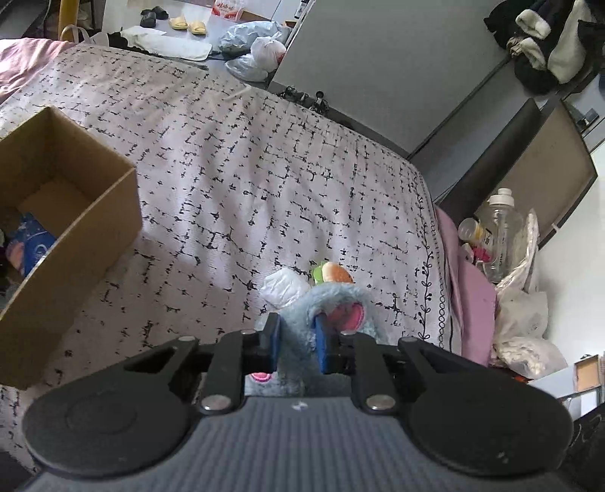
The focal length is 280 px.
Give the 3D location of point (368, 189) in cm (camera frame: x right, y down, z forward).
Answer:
(11.0, -10.2, 43.0)

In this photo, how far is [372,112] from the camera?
130.8 cm

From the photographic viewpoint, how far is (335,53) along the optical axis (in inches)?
41.99

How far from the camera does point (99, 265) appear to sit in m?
0.185

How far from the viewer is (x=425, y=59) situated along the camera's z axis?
0.997 m

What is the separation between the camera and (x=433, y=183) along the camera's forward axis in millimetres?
1229

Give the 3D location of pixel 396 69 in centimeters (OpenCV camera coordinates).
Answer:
(46.8, -87.8, 107.8)

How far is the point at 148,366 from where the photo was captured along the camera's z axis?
0.247 ft

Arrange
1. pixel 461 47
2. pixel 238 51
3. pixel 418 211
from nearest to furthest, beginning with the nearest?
pixel 418 211
pixel 461 47
pixel 238 51

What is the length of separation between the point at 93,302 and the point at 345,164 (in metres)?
0.396

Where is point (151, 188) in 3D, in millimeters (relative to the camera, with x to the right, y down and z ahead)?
(-165, -73, 281)

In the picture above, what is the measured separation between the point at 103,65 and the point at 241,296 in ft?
1.619

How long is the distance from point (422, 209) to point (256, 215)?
0.312 metres

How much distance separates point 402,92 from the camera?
3.853ft

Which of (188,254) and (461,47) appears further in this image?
(461,47)

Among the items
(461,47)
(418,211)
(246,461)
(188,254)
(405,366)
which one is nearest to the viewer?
(246,461)

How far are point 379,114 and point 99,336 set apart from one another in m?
1.503

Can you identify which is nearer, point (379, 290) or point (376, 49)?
point (379, 290)

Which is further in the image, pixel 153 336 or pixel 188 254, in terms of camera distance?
pixel 188 254

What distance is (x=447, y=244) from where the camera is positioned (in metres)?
0.474

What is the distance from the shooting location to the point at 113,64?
0.340m

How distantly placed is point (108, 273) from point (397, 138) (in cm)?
154.6

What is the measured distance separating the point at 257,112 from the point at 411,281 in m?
0.359
